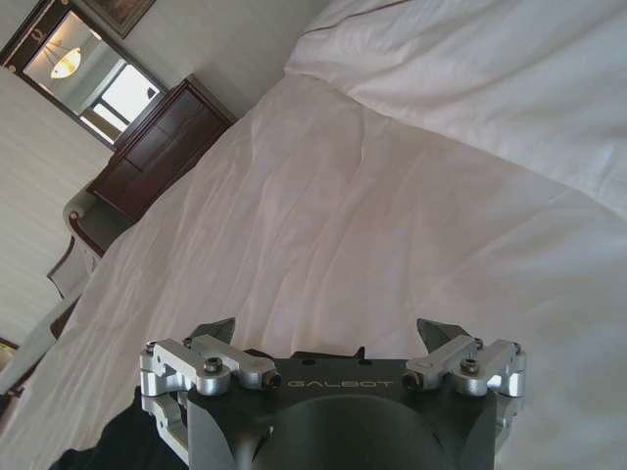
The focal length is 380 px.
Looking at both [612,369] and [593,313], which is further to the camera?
[593,313]

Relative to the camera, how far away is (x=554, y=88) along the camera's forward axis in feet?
0.842

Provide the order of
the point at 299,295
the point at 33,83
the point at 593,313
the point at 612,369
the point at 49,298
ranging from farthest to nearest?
the point at 49,298
the point at 33,83
the point at 299,295
the point at 593,313
the point at 612,369

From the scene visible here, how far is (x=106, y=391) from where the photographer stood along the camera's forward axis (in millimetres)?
604

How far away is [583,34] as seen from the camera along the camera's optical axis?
24.9cm

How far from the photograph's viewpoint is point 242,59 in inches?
121.56

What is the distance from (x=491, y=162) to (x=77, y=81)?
3.430 m

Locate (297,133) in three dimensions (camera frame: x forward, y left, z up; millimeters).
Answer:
(747, 23, 204)

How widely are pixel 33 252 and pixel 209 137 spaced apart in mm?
2054

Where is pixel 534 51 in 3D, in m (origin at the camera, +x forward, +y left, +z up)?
(0.287, -0.170, 0.142)

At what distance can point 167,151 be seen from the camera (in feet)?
9.376

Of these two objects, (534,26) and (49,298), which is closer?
(534,26)

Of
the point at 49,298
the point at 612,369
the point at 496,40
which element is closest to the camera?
the point at 612,369

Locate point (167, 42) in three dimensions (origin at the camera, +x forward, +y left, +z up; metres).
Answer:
(2.943, 1.097, 1.516)

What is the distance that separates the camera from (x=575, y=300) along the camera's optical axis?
0.216 metres

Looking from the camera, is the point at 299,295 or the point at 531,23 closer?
the point at 531,23

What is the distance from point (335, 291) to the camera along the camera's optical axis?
1.175ft

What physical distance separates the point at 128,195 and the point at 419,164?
297.5cm

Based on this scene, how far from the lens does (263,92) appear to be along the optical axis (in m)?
3.228

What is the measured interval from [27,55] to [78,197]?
109.3cm

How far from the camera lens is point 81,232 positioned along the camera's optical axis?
275.3 centimetres

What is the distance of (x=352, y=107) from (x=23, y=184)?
352.6cm

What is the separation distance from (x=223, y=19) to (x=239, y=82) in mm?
471
